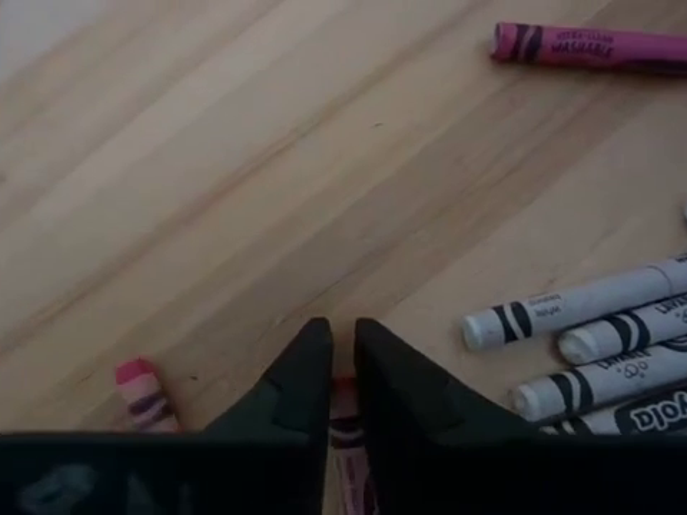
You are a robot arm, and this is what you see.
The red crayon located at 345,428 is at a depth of 105 mm.
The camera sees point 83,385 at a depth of 104 mm.
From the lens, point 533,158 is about 118 mm away.
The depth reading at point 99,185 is 112 mm.
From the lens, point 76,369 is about 104 mm away.
